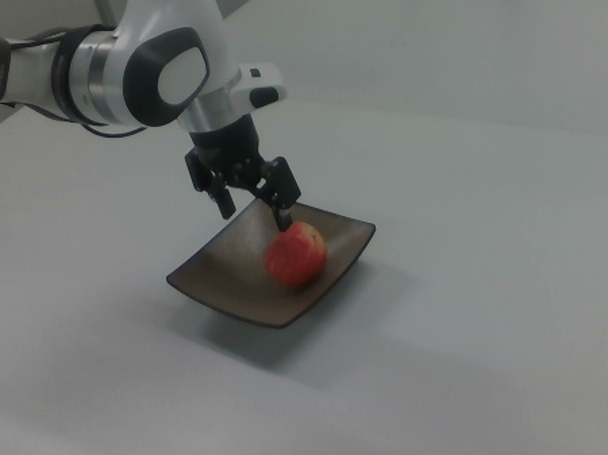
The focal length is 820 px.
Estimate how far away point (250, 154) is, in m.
0.954
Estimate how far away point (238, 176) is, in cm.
97.1
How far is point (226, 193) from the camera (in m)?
1.052
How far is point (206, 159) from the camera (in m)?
0.950
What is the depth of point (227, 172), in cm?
98.9
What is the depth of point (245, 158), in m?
0.951
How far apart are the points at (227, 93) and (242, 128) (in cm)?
5.5
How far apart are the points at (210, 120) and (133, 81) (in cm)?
13.9
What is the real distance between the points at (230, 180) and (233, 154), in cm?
6.6
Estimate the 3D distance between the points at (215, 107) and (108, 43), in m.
0.142
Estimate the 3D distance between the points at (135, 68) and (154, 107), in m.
0.042
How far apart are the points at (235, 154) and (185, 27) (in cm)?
17.4
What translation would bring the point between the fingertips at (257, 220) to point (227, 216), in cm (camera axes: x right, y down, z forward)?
-4.0, -0.4, 1.8
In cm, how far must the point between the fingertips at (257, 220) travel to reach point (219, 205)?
5.2
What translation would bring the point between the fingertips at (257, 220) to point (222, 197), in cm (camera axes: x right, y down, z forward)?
-4.5, -2.9, 0.4
